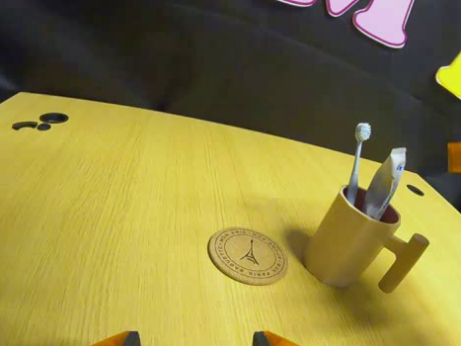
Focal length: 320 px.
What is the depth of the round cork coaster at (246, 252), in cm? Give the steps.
True span ≈ 9.1 cm
Edge pixels: (210, 237), (284, 274)
Apparent span = sqrt((284 - 210)^2 + (274 - 237)^2) = 83 px
Distance from the camera = focal length * true span / apparent span = 320 * 9.1 / 83 = 35.1 cm
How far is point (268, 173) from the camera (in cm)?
53.2
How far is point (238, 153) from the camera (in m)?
0.572
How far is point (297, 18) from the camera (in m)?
0.487
